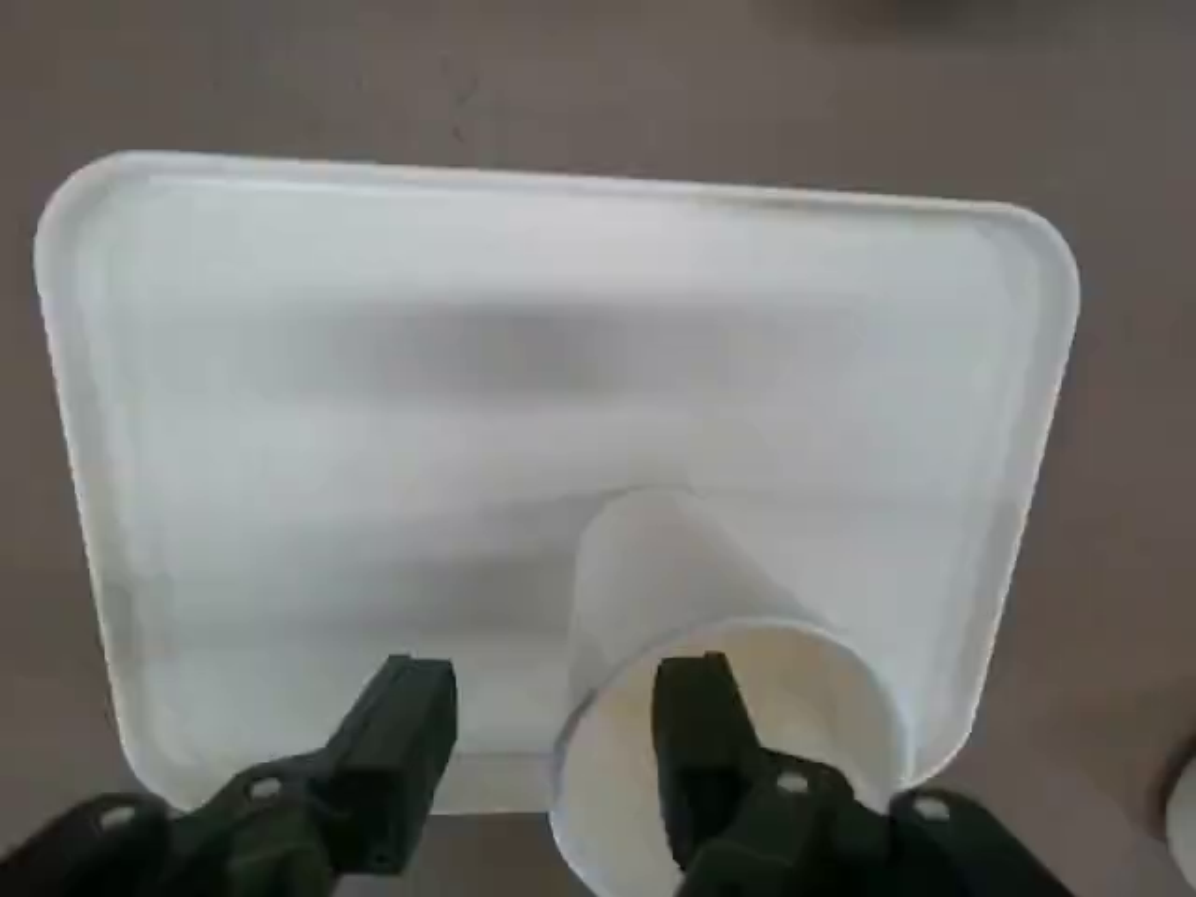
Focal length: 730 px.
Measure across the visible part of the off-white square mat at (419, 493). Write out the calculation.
True size: about 31.2 cm
Edges: (75, 474), (1021, 528)
Size in pixels = sqrt((1021 - 75)^2 + (528 - 474)^2) = 948 px
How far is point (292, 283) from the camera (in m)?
0.207
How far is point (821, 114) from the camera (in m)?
0.211
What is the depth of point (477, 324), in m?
0.216
